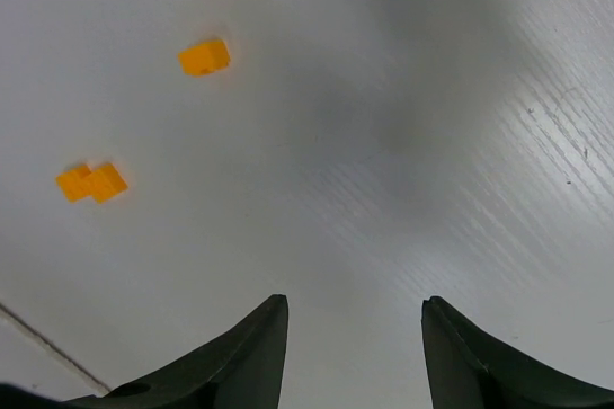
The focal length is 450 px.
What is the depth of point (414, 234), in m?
0.222
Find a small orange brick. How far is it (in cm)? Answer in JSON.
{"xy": [107, 184], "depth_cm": 23.6}
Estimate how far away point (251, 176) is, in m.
0.226
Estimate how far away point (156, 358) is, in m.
0.298
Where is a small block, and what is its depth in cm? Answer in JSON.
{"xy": [207, 58], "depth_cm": 19.1}
